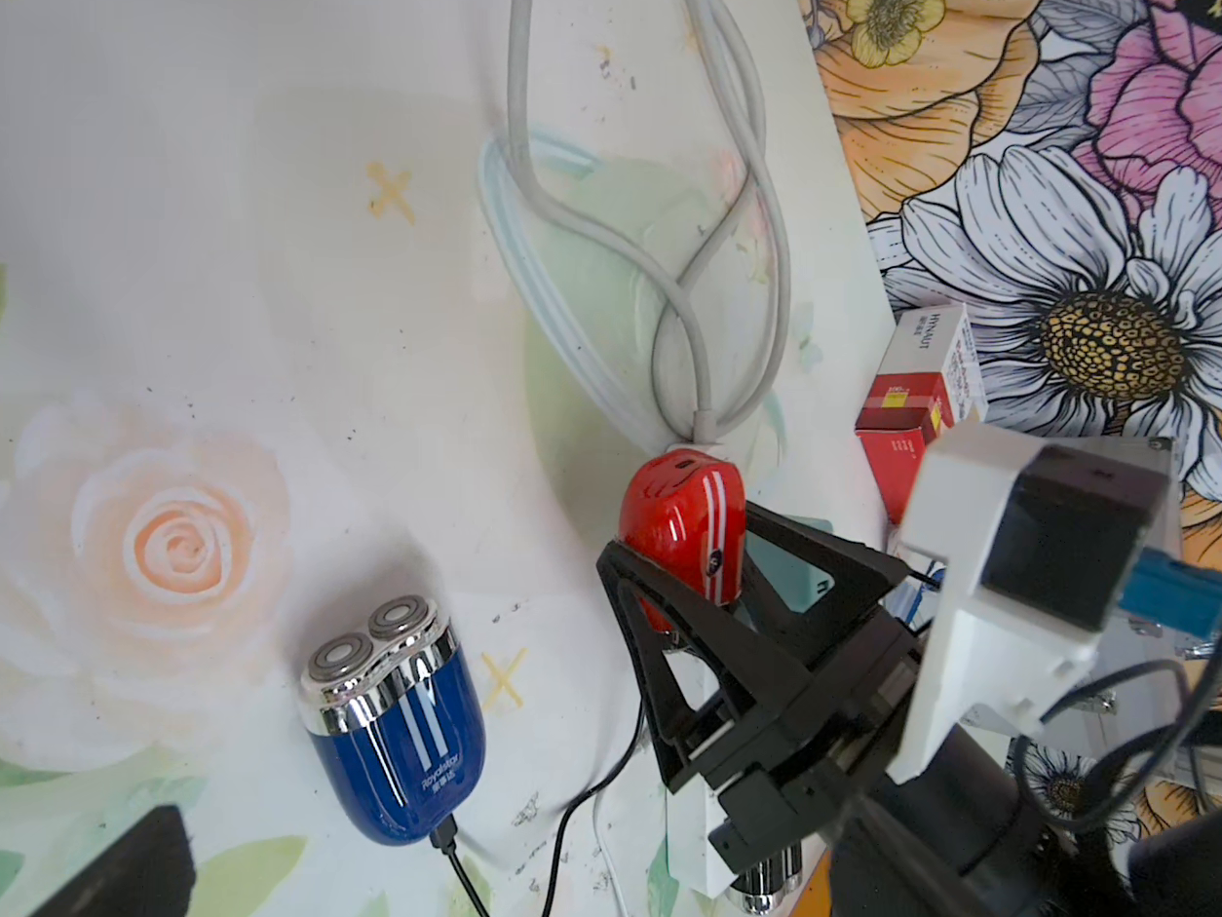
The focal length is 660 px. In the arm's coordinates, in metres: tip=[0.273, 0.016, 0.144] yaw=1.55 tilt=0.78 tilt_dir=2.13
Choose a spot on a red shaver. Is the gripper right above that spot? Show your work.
Red shaver: at (685, 502)
Going straight down, the gripper lands at: (229, 621)
Gap right in the image ≈ 0.142 m
Gap up in the image ≈ 0.029 m
Image right, in the arm's axes = (cos(yaw), sin(yaw)) = (cos(1.55), sin(1.55)) = (0.021, 1.000)
Image up, in the arm's axes = (-sin(yaw), cos(yaw)) = (-1.000, 0.021)
Move = gap right × image right + gap up × image up = 0.142 × (0.021, 1.000) + 0.029 × (-1.000, 0.021) = (-0.026, 0.143) m
Target = tip + move = (0.273, 0.016) + (-0.026, 0.143) = (0.247, 0.159) m
Length of the move = √((-0.026)² + 0.143²) = 0.145 m
Lined up (within 0.02 m)? 0.145 ≥ 0.02, so no
